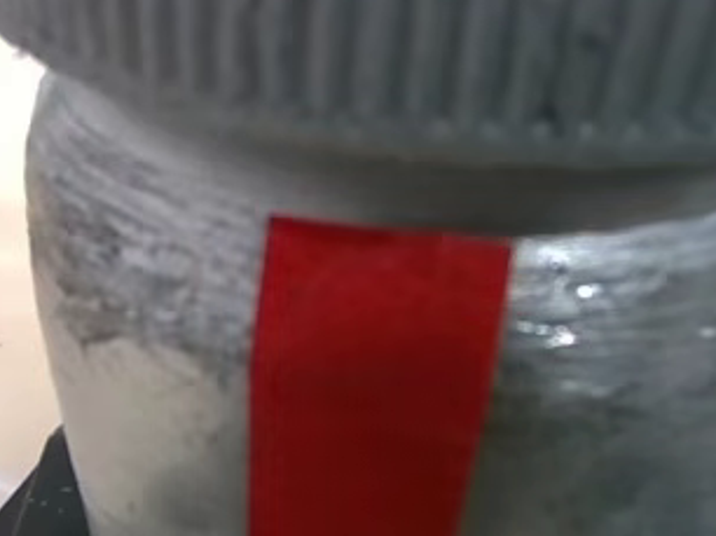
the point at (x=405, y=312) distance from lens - 5 cm
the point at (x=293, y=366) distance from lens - 5 cm
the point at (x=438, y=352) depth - 5 cm
